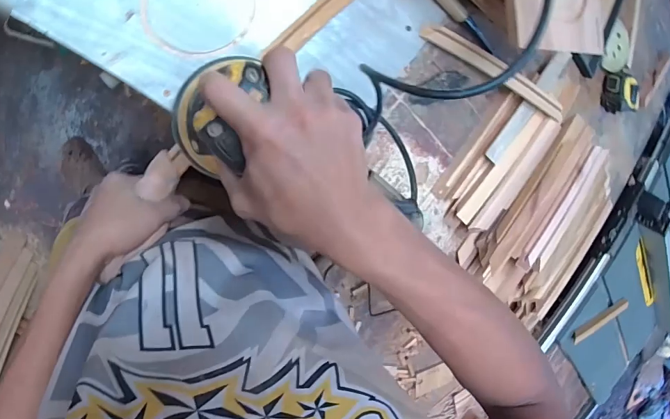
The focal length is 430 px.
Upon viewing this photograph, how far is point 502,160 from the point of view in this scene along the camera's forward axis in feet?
1.788

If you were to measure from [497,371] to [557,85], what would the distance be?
0.455 m

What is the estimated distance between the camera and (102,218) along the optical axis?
339 mm

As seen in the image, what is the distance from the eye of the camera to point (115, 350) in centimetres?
24.9

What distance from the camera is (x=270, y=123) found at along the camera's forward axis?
0.258 meters

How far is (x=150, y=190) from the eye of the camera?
37.6 cm

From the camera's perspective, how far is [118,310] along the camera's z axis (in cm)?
28.1

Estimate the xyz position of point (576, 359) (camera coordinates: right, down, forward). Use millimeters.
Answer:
(585, 318, 856)

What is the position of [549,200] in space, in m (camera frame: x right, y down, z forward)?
(0.299, -0.024, 0.545)

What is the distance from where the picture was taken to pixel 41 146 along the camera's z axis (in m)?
1.003

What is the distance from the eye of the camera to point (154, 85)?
0.380 metres

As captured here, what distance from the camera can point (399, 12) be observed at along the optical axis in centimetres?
46.4

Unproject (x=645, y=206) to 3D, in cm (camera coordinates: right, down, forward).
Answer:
(72.8, -4.8, 81.1)
